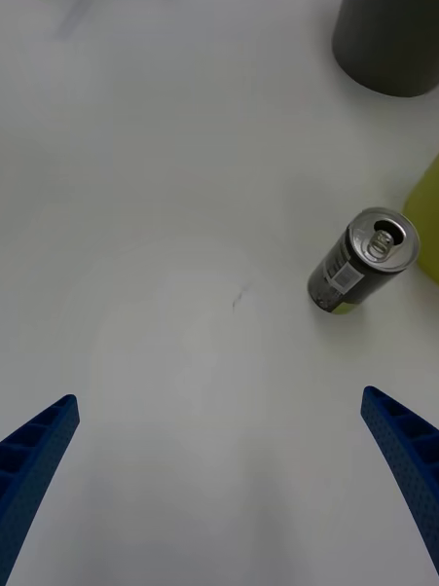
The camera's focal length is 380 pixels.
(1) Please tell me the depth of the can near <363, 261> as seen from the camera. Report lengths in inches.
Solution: 10.5in.
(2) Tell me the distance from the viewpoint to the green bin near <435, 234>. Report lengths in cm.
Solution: 34.9cm.
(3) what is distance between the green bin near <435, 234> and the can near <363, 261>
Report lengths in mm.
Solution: 132mm.
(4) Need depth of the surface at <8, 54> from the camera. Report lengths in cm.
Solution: 41.6cm.
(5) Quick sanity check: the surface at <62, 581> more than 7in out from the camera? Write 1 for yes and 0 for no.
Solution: 1
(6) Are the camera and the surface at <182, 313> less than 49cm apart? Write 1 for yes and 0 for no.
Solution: 1
